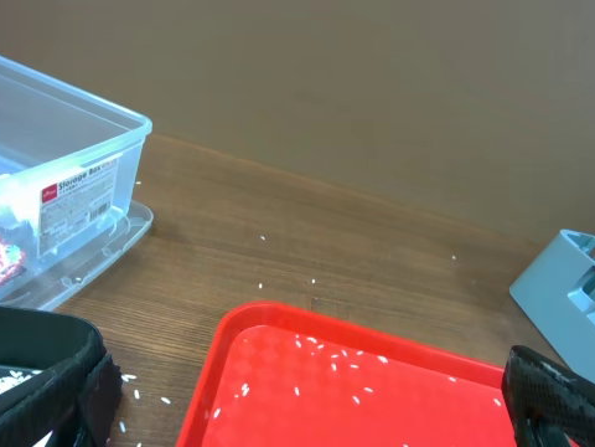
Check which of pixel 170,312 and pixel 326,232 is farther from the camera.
pixel 326,232
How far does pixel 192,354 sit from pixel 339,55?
roughly 42.6cm
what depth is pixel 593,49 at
roughly 53.4cm
